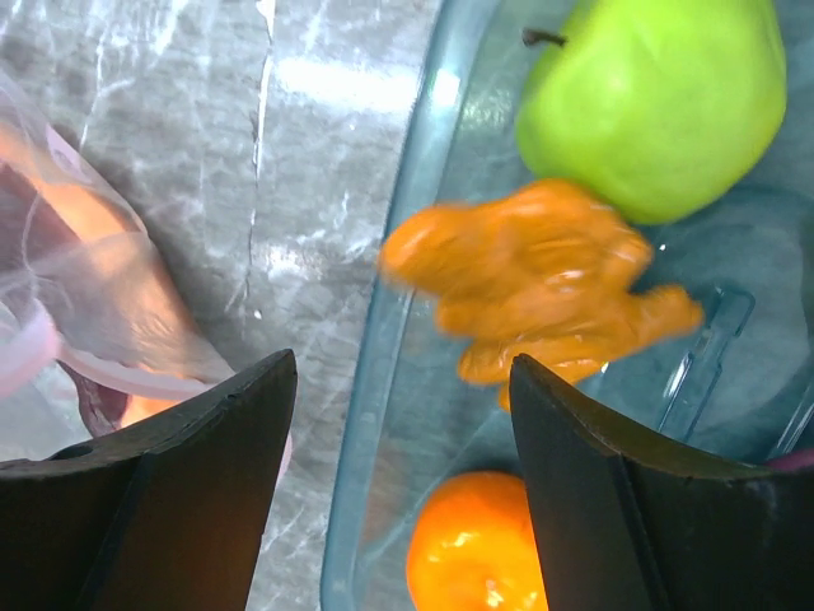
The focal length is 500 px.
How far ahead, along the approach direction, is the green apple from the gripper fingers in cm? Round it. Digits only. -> 4
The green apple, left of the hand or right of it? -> right
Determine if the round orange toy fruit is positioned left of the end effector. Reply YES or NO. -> NO
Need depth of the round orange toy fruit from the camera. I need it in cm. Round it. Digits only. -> 22
